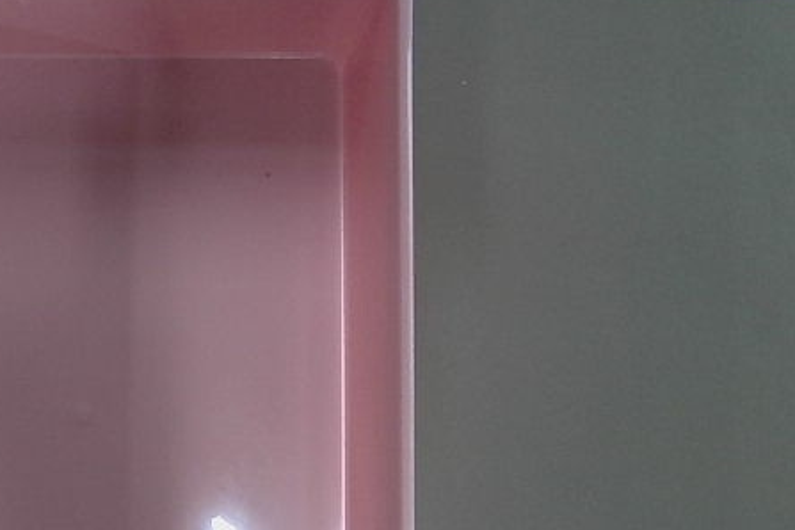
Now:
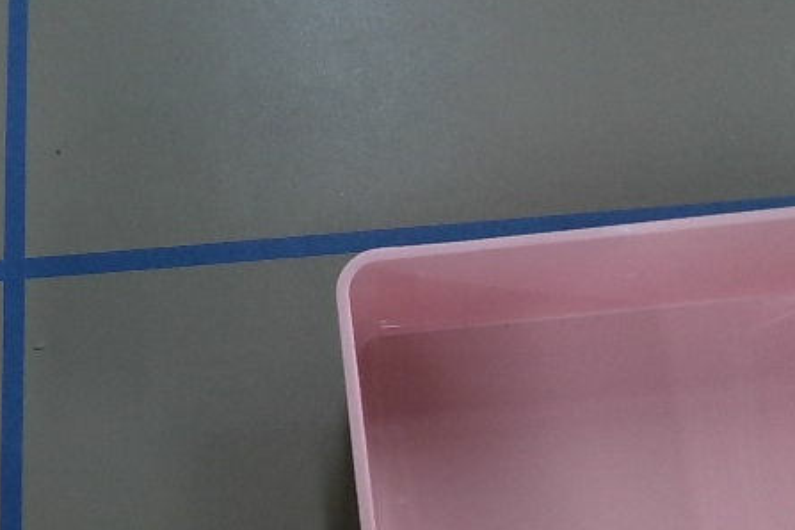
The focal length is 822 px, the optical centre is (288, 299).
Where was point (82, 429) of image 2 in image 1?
out of view
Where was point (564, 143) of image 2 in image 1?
out of view
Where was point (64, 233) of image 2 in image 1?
out of view
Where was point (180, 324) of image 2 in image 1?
out of view
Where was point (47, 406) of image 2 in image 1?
out of view
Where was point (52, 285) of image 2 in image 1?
out of view
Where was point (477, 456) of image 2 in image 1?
out of view
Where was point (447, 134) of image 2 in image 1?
out of view
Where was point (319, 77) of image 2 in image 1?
out of view
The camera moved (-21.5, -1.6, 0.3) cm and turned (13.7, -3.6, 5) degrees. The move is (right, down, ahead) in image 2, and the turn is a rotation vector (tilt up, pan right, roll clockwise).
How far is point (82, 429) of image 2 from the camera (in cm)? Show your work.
In image 1: out of view, so can't triangulate
Depth by eye ≈ 37.0 cm
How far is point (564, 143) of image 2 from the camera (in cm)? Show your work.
In image 1: out of view, so can't triangulate
Depth by eye ≈ 39.0 cm
